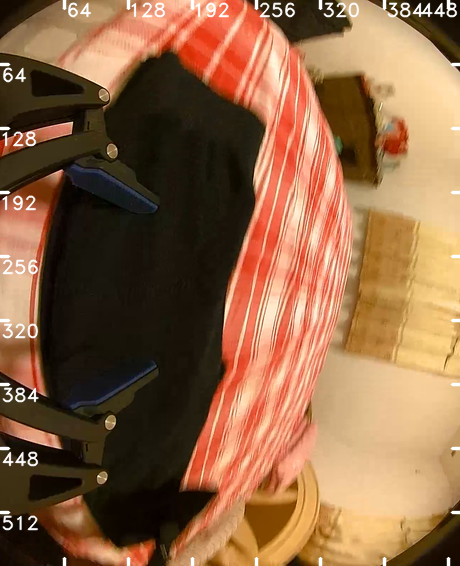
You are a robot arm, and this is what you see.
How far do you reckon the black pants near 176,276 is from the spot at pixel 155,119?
10.5 cm
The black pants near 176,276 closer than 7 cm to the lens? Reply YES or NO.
NO
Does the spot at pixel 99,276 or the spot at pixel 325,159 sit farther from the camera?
The spot at pixel 325,159
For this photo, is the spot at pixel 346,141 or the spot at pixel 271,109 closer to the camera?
The spot at pixel 271,109
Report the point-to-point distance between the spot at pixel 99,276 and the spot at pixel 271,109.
25.1 cm
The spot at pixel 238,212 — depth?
16.7 cm
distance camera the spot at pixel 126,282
12.2 cm
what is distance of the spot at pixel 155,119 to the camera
10.2 cm
